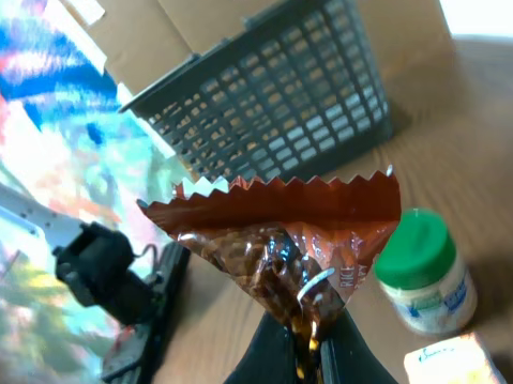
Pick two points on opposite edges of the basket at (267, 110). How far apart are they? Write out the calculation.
Real span: about 34.5 cm
Opposite edges: (180, 155), (369, 51)
Span in the image = sqrt((369 - 180)^2 + (155 - 51)^2) = 216 px
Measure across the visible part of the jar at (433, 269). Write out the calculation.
Real span: about 6.1 cm
Opposite edges: (386, 292), (460, 257)
Span in the image = sqrt((460 - 386)^2 + (292 - 257)^2) = 82 px
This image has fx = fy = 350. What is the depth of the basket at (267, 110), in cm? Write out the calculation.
Distance from the camera = focal length * real span / span in the image = 350 * 34.5 / 216 = 55.9 cm
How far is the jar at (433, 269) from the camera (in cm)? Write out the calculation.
Distance from the camera = focal length * real span / span in the image = 350 * 6.1 / 82 = 26.0 cm
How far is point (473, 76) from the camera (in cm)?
62.1
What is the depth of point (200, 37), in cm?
84.4
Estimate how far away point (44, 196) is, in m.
1.010
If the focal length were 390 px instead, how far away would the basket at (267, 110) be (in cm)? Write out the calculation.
Distance from the camera = focal length * real span / span in the image = 390 * 34.5 / 216 = 62.3 cm
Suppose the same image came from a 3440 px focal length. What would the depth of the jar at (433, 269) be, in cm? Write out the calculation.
Distance from the camera = focal length * real span / span in the image = 3440 * 6.1 / 82 = 255.9 cm
